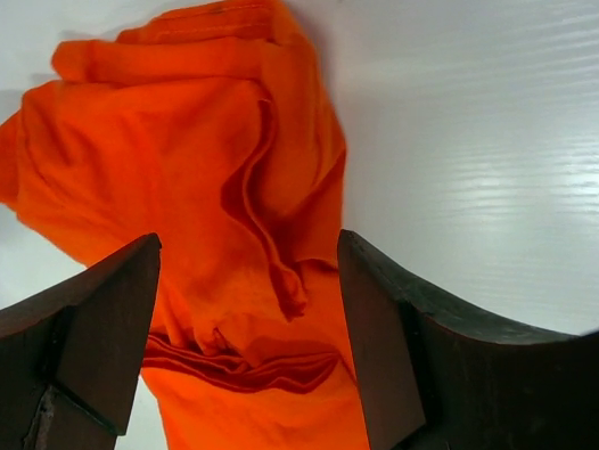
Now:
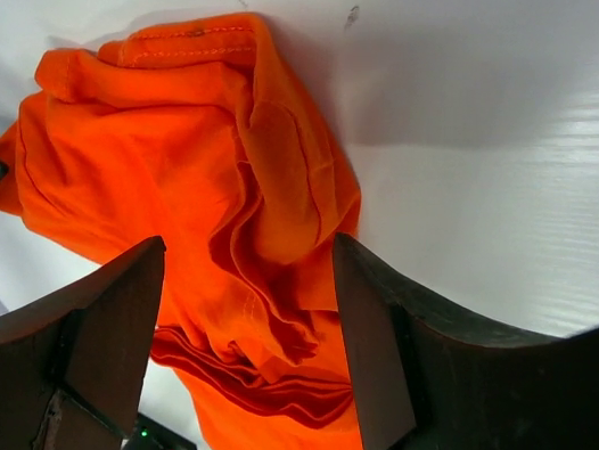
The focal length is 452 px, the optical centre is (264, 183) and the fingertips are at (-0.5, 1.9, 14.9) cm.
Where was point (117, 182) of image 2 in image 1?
[117, 164]
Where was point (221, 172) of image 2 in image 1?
[227, 137]
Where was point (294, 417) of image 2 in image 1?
[282, 387]
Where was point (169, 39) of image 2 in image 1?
[190, 18]
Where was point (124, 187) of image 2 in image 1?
[124, 168]
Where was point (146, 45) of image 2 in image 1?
[168, 24]
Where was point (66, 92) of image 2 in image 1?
[80, 74]
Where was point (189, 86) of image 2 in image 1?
[204, 58]
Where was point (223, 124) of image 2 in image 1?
[235, 88]
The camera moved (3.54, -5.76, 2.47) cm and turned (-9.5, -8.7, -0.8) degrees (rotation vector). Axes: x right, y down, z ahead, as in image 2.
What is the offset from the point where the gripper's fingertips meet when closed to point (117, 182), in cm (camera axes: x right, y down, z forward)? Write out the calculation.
Same point in image 1: (117, 164)
Lens distortion: small
Without the rotation = (117, 164) rotated by (9.5, 8.7, 0.8) degrees = (189, 88)
Parallax in y = 88 - 182 = -94 px
Pixels from centre = 88 - 183 = -95 px
Depth = (focal length * move down - pixels from centre * move ahead) / parallax = (452 * (-5.76) - (-95) * 2.47) / (-94) = (-2603.52 - (-234.65)) / (-94) = -2368.87 / (-94) = 25.2 cm
Right of the camera = (x - centre x) * depth / focal length = (117 - 264) * 25.2 / 452 = -8.2 cm
Down from the camera = (y - centre y) * depth / focal length = (182 - 183) * 25.2 / 452 = -0.1 cm
Offset = (right, down, depth) - fingertips = (-8.2, -0.1, 25.2) - (-0.5, 1.9, 14.9) = (-7.7, -2.0, 10.3) cm
Would closing now pinch that exact spot? no
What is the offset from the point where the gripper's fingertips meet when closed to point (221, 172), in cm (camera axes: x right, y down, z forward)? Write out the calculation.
Same point in image 1: (227, 137)
Lens distortion: small
Without the rotation = (227, 137) rotated by (9.5, 8.7, 0.8) degrees = (297, 59)
Parallax in y = 59 - 172 = -113 px
Pixels from centre = 59 - 183 = -124 px
Depth = (focal length * move down - pixels from centre * move ahead) / parallax = (452 * (-5.76) - (-124) * 2.47) / (-113) = (-2603.52 - (-306.28)) / (-113) = -2297.24 / (-113) = 20.3 cm
Right of the camera = (x - centre x) * depth / focal length = (221 - 264) * 20.3 / 452 = -1.9 cm
Down from the camera = (y - centre y) * depth / focal length = (172 - 183) * 20.3 / 452 = -0.5 cm
Offset = (right, down, depth) - fingertips = (-1.9, -0.5, 20.3) - (-0.5, 1.9, 14.9) = (-1.4, -2.4, 5.4) cm
Would closing now pinch that exact spot? no
